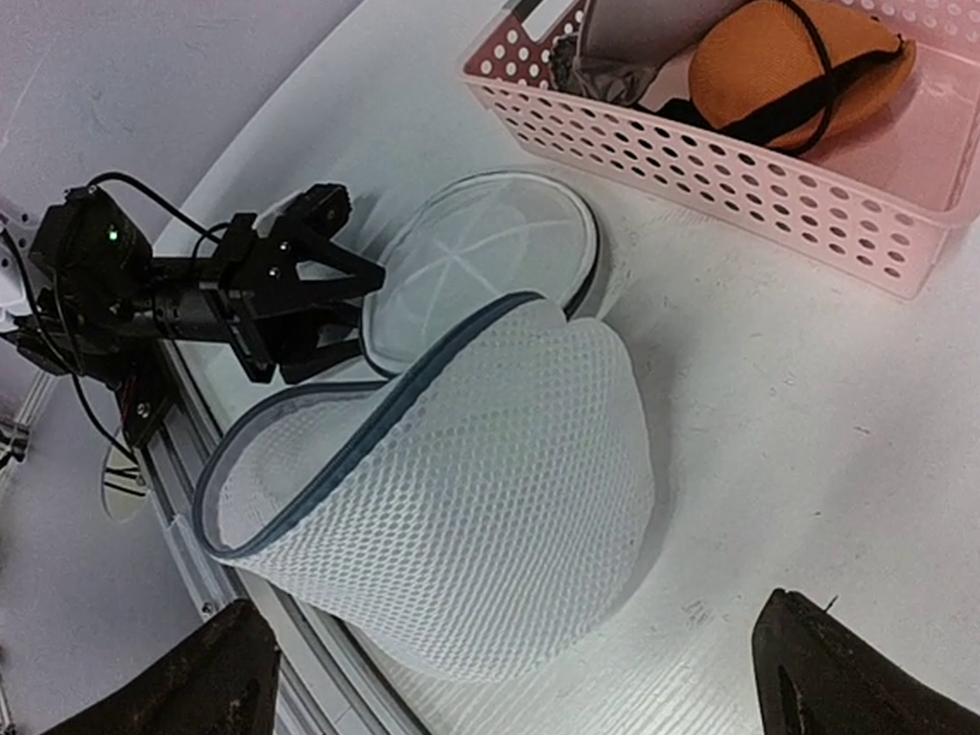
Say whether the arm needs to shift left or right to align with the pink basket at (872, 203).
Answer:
I'm going with right.
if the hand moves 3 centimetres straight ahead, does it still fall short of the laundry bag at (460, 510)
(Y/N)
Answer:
Y
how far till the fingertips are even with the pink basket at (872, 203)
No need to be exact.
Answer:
That'd be 14 centimetres.
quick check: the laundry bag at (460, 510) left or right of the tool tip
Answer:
left
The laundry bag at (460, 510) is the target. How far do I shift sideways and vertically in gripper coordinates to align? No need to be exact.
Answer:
You'd move 2 centimetres left and 4 centimetres down.
